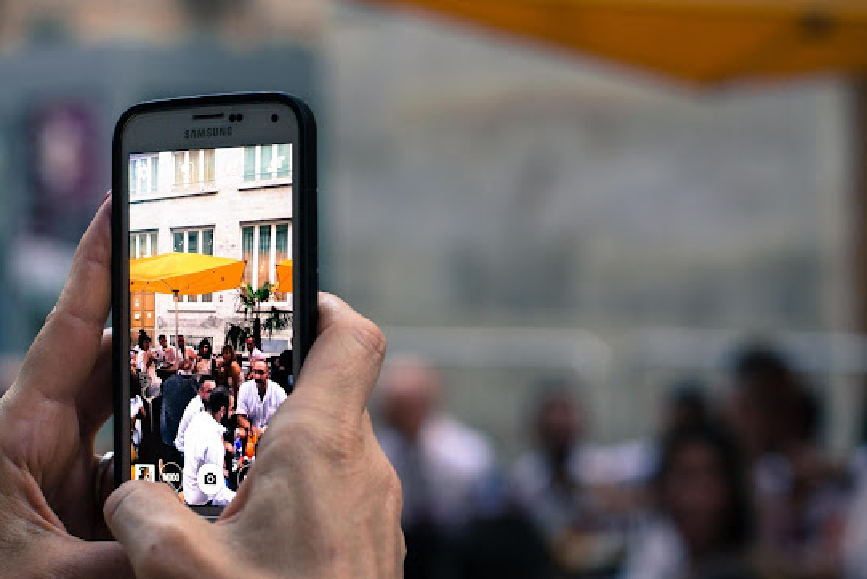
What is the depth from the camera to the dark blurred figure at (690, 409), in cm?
464.1
